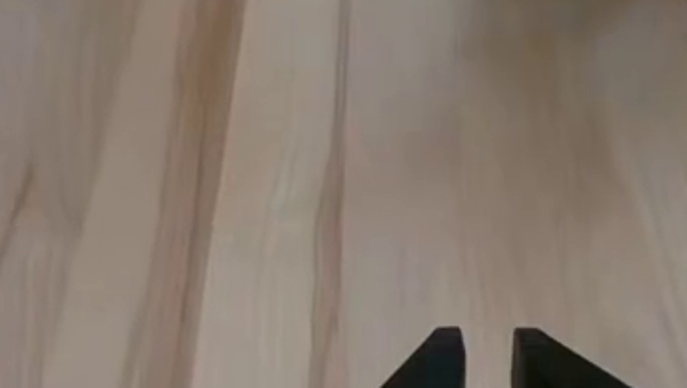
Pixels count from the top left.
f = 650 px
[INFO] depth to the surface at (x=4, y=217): 0.238 meters
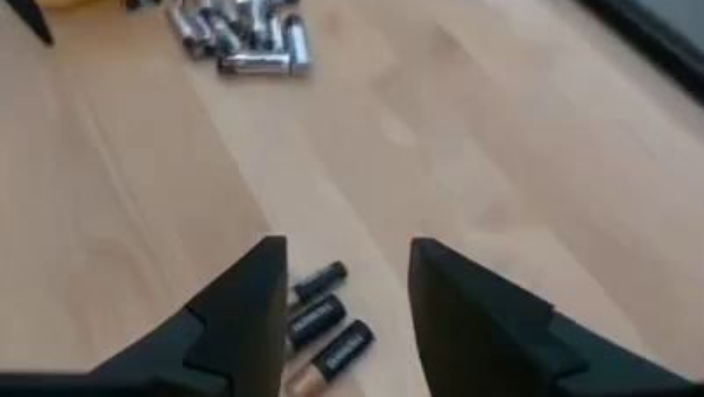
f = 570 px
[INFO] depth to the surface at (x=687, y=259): 0.321 meters
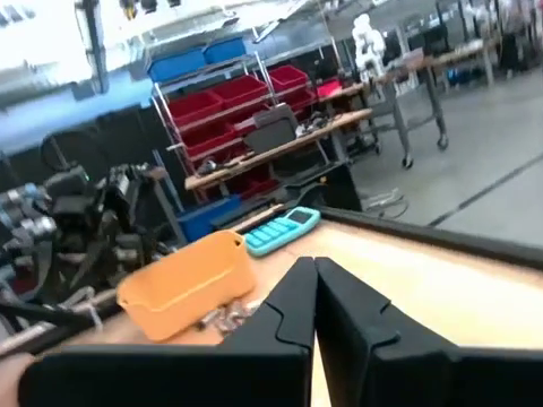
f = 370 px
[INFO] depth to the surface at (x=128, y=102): 3.882 meters
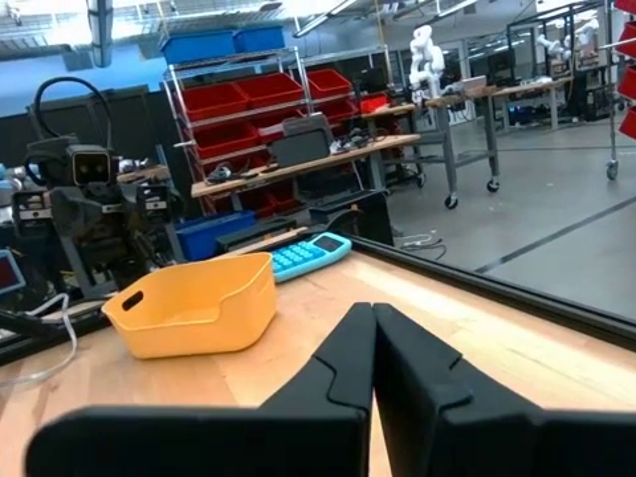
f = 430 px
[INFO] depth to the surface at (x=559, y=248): 2.361 meters
